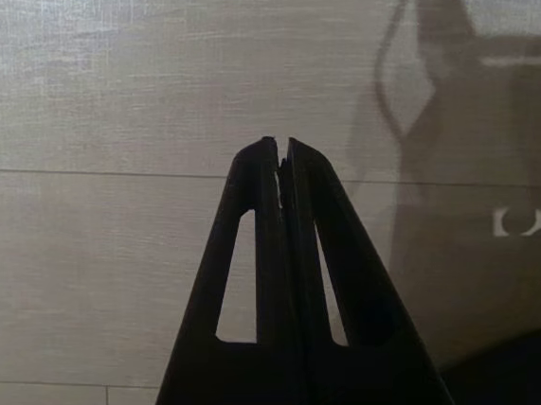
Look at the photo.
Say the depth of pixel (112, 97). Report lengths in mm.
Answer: Its depth is about 452 mm.
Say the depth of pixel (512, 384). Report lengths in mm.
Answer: Its depth is about 492 mm.
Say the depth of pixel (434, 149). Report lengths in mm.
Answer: Its depth is about 480 mm.
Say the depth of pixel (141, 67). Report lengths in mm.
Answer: Its depth is about 445 mm.
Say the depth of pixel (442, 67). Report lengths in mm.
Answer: Its depth is about 459 mm.
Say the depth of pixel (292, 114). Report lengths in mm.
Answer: Its depth is about 464 mm.
